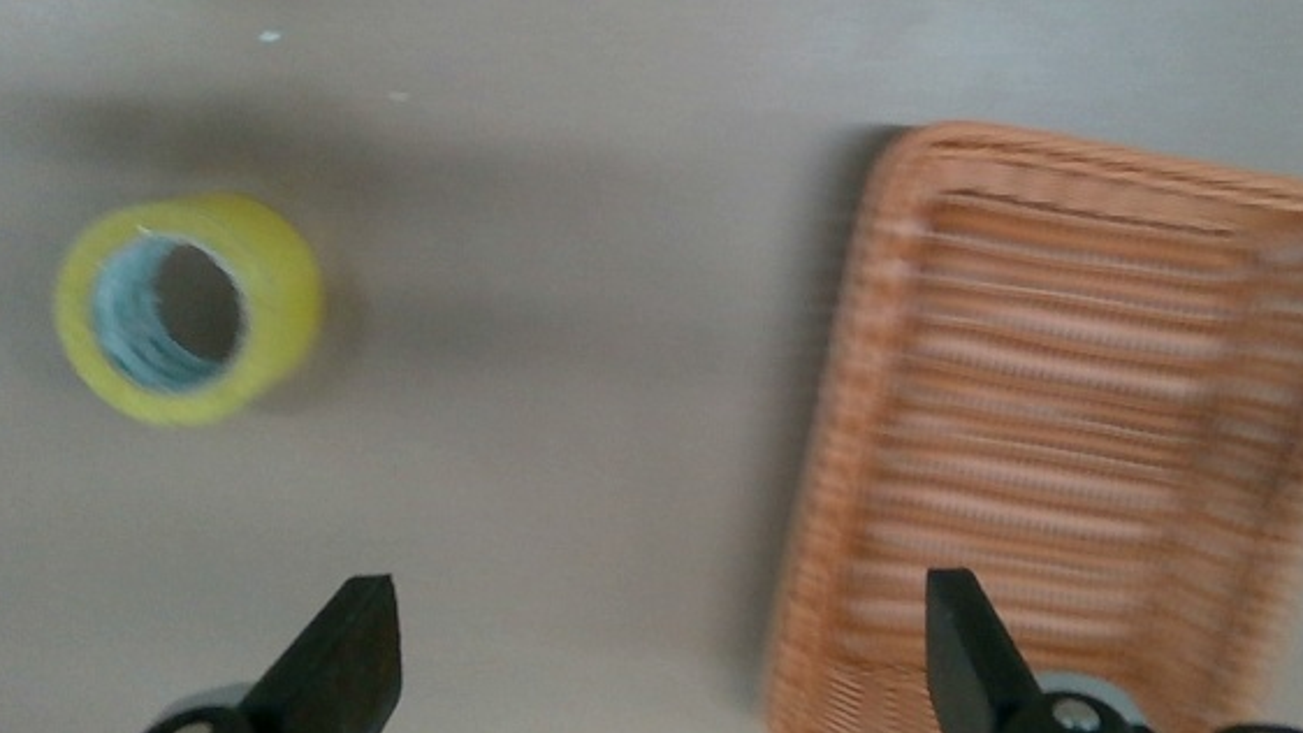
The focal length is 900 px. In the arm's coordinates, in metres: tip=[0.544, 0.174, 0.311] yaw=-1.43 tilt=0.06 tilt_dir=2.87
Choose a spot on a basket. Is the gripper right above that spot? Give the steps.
Basket: pixel (1100, 351)
Going straight down, the gripper lands at: (710, 276)
Gap right in the picture: about 0.200 m
Gap up in the picture: about -0.041 m
Picture right, in the arm's axes = (cos(yaw), sin(yaw)) = (cos(-1.43), sin(-1.43)) = (0.140, -0.990)
Picture up, in the arm's axes = (-sin(yaw), cos(yaw)) = (0.990, 0.140)
Move = gap right * picture right + gap up * picture up = 0.200 * (0.140, -0.990) + (-0.041) * (0.990, 0.140) = (-0.013, -0.204) m
New position = tip + move = (0.544, 0.174) + (-0.013, -0.204) = (0.531, -0.030) m
Distance to move = sqrt((-0.013)^2 + (-0.204)^2) = 0.204 m
Lined up (within 0.02 m)? 0.204 >= 0.02, so no
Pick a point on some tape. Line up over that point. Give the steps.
Tape: pixel (117, 337)
Going straight down, the gripper lands at: (710, 276)
Gap right in the picture: about -0.278 m
Gap up in the picture: about -0.016 m
Picture right, in the arm's axes = (cos(yaw), sin(yaw)) = (cos(-1.43), sin(-1.43)) = (0.140, -0.990)
Picture up, in the arm's axes = (-sin(yaw), cos(yaw)) = (0.990, 0.140)
Move = gap right * picture right + gap up * picture up = -0.278 * (0.140, -0.990) + (-0.016) * (0.990, 0.140) = (-0.055, 0.273) m
New position = tip + move = (0.544, 0.174) + (-0.055, 0.273) = (0.489, 0.447) m
Distance to move = sqrt((-0.055)^2 + 0.273^2) = 0.278 m
Lined up to begin with (within 0.02 m)? 0.278 >= 0.02, so no
